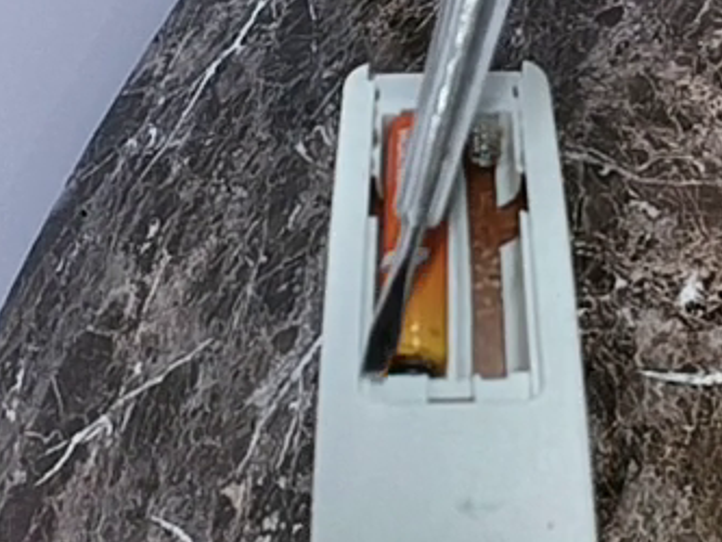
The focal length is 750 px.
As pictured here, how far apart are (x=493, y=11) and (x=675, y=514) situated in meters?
0.225

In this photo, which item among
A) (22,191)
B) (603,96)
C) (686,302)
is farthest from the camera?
(22,191)

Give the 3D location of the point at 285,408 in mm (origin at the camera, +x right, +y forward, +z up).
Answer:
(-38, 369, -69)

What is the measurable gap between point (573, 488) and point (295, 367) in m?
0.299

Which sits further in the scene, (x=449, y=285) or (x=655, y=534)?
(x=655, y=534)

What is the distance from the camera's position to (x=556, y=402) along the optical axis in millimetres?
93

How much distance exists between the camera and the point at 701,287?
279 millimetres

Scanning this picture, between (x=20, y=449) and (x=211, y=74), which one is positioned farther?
(x=211, y=74)

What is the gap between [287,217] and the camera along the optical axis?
43.7 cm

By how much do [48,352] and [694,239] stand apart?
43.9cm

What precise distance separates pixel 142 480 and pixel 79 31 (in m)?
0.449

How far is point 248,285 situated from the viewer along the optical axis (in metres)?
0.428

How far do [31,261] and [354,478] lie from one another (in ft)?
1.904

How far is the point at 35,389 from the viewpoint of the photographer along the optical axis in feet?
1.651

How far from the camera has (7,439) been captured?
1.630 ft

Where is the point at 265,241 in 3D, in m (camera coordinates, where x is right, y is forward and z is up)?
(-0.056, 0.438, 0.017)

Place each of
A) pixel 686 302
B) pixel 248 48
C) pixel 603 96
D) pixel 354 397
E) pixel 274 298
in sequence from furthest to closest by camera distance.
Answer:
pixel 248 48, pixel 274 298, pixel 603 96, pixel 686 302, pixel 354 397

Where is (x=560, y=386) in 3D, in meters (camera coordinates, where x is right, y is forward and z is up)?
(0.026, 0.094, -0.015)

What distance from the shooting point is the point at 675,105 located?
326mm

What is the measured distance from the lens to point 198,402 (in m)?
0.405

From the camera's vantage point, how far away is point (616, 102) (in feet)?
1.135

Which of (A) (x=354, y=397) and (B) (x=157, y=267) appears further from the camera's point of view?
(B) (x=157, y=267)
